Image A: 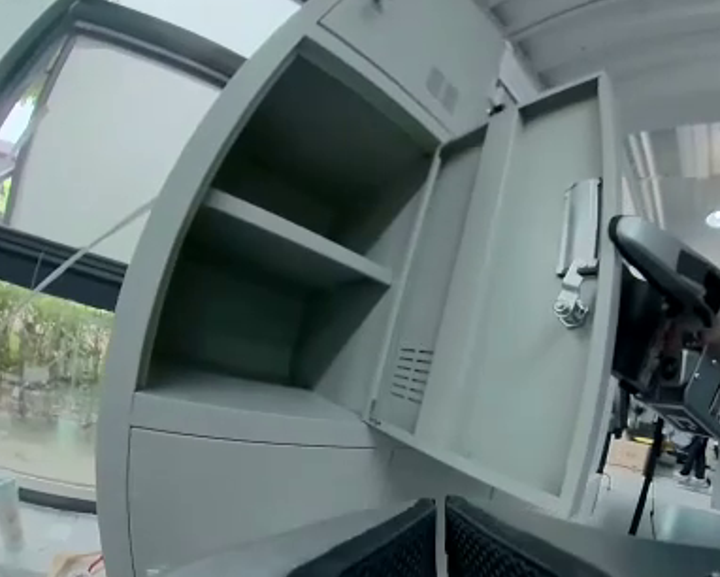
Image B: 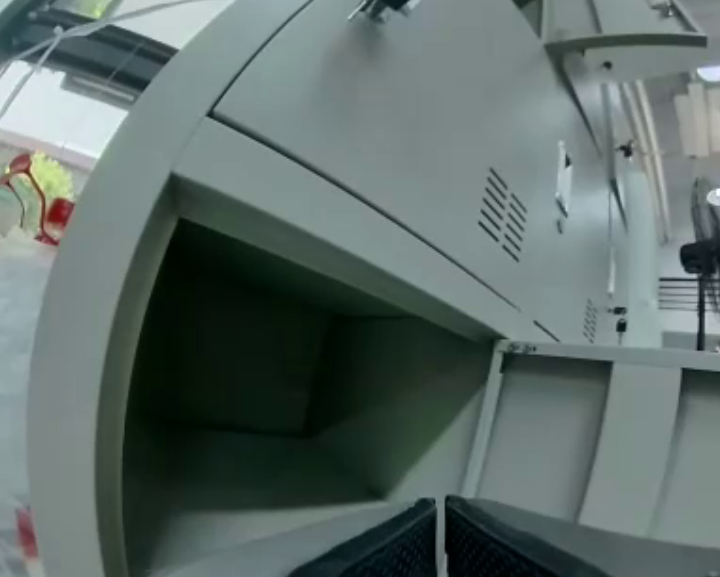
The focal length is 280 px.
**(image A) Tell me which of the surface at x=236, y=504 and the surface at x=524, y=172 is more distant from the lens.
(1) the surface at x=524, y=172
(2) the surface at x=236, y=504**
1

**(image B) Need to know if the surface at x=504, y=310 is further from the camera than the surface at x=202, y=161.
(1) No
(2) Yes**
2

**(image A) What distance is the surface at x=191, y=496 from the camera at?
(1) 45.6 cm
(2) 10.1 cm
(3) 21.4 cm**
3

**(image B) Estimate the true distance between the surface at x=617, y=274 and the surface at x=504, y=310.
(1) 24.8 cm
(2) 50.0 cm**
2

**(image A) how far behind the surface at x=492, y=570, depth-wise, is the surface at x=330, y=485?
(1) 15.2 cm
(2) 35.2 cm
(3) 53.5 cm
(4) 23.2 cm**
4

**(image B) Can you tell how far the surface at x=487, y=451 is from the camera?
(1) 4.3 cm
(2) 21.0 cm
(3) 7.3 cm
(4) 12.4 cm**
2

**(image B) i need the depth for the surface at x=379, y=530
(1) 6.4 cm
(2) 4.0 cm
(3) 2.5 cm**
1

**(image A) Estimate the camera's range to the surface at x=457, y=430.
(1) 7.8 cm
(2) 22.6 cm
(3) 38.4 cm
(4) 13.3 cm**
2

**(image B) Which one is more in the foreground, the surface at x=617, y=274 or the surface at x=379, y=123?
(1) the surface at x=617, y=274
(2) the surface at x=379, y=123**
2

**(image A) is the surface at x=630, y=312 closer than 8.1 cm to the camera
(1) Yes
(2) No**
2

